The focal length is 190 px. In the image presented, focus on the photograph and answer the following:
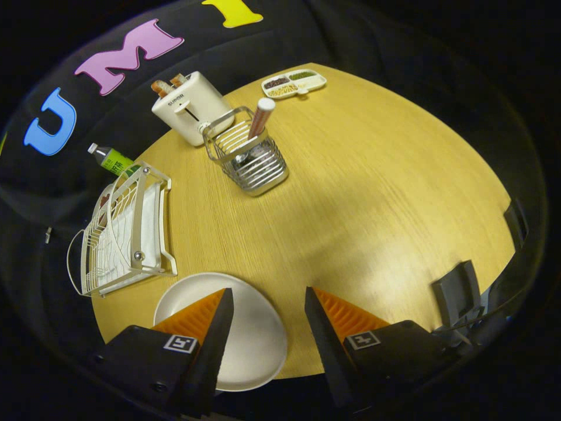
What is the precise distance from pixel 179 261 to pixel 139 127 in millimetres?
595

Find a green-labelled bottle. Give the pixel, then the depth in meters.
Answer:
(112, 159), 0.318 meters

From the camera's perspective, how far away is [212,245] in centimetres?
25.0

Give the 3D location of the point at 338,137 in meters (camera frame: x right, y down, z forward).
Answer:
(0.086, -0.124, 0.257)

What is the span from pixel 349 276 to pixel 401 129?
0.26 m

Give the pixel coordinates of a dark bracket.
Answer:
[457, 292]

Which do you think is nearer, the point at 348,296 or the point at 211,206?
the point at 348,296

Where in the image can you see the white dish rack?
(127, 234)

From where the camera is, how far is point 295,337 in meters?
0.16

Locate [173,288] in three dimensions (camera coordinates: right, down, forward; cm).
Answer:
(-14.3, 12.0, 20.9)

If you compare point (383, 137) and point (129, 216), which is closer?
point (383, 137)

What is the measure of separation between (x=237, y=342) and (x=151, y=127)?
75.0 centimetres

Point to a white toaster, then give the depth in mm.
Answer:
(191, 108), 274 mm

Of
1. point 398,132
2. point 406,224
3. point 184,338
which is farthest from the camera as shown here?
point 398,132

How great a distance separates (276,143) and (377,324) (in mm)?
296

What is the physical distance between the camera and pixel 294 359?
0.15m

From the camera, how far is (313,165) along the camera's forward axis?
0.815ft

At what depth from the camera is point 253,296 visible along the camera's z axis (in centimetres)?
19.1

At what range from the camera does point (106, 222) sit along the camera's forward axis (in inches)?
16.27

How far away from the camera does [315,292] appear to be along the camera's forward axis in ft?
0.42

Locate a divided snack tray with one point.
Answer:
[294, 83]

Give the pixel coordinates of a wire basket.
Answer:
(249, 161)

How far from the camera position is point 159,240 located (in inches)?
10.68
